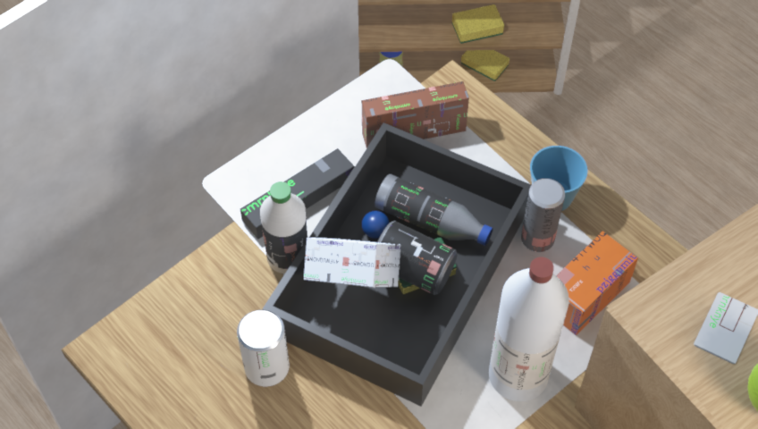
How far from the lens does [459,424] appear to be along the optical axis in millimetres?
1779

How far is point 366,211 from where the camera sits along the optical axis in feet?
6.47

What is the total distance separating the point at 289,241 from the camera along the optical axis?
72.28 inches

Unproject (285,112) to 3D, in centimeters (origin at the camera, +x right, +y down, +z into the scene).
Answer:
(-17.9, -19.7, 237.9)

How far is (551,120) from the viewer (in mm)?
3176

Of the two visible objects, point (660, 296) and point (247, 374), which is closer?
point (660, 296)

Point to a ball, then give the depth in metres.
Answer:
[374,223], 1.913 metres

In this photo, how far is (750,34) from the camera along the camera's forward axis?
10.930 feet

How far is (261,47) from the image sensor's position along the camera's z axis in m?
2.18

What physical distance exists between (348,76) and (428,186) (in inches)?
21.06

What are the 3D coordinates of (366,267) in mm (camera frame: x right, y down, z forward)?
(-17, 75, 1753)

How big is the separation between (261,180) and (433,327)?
38.3cm

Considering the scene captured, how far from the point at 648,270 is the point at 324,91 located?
805 mm

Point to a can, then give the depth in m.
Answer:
(543,214), 1.841 m

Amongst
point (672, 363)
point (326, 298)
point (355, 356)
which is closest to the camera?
point (672, 363)

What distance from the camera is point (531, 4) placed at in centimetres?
314.7

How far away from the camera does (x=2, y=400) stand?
2.75 meters

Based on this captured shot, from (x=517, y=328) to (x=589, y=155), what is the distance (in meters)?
1.56

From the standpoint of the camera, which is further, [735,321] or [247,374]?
[247,374]
